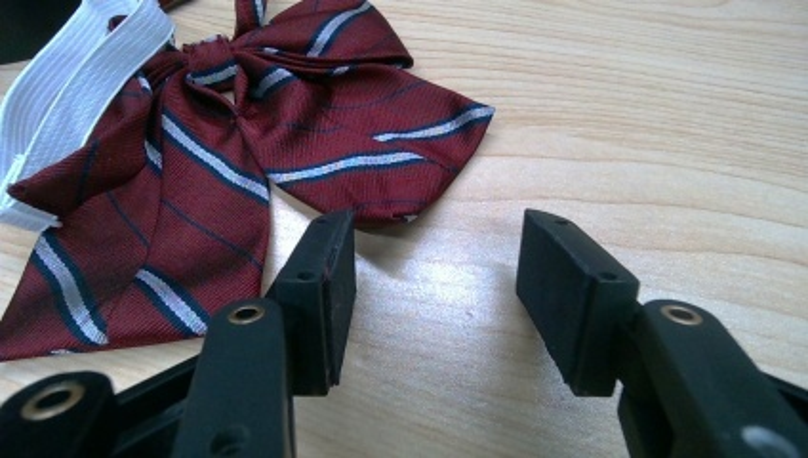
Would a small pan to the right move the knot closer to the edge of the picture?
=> Yes.
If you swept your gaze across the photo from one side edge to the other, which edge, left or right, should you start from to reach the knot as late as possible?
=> Right.
